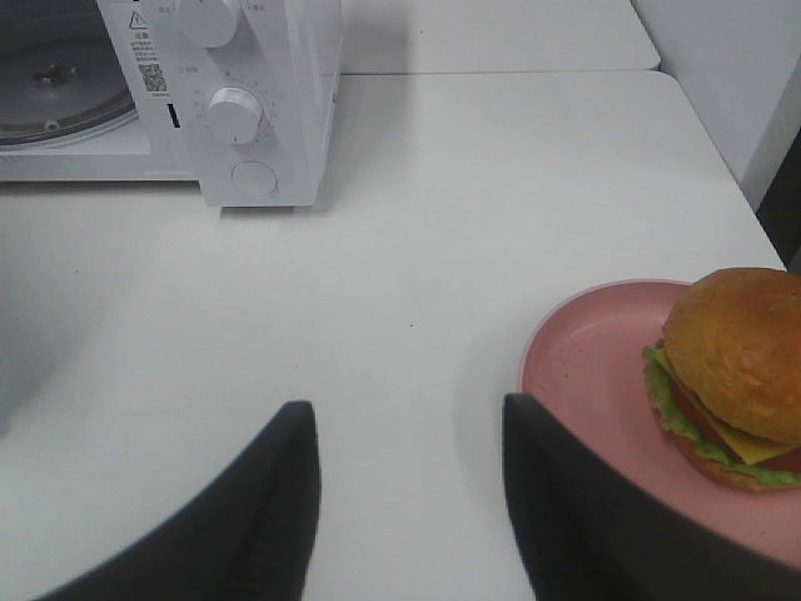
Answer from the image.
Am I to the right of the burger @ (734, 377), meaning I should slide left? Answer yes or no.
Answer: no
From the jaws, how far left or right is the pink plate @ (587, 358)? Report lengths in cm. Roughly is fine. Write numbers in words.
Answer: right: thirteen centimetres
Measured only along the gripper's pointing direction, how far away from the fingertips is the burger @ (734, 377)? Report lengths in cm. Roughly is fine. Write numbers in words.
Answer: seventeen centimetres
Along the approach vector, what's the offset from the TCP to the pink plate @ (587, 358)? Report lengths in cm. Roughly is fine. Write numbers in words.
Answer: twenty-seven centimetres
